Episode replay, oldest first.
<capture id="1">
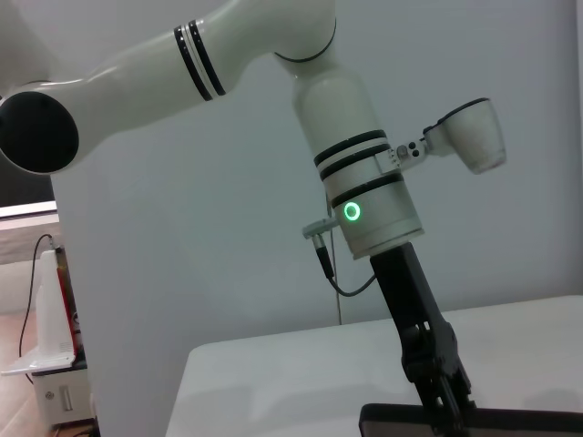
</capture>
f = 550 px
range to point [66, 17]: 74.6 cm.
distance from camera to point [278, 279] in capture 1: 84.8 cm.
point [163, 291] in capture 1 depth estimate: 84.2 cm.
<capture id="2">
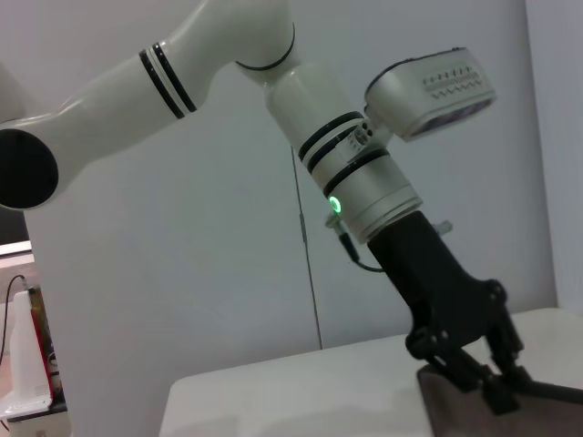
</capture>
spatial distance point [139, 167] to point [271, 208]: 19.8 cm.
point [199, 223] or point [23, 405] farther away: Point [23, 405].
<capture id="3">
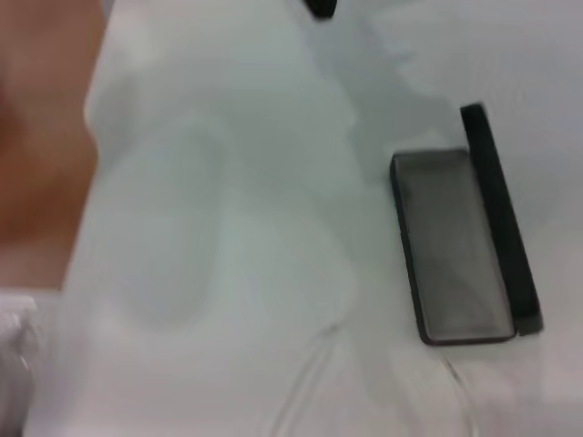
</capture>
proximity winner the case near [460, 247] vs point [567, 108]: The case near [460, 247].
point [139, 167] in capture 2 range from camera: 79.6 cm.
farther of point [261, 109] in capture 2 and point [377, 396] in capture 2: Point [261, 109] in capture 2.
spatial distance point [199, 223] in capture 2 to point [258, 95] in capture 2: 20.7 cm.
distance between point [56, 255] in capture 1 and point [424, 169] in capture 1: 172.0 cm.
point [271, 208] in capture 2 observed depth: 82.7 cm.
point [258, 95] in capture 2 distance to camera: 79.5 cm.
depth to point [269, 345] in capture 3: 40.4 cm.
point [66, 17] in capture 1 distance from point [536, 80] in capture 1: 66.2 cm.
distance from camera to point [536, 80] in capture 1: 80.4 cm.
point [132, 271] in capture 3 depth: 42.6 cm.
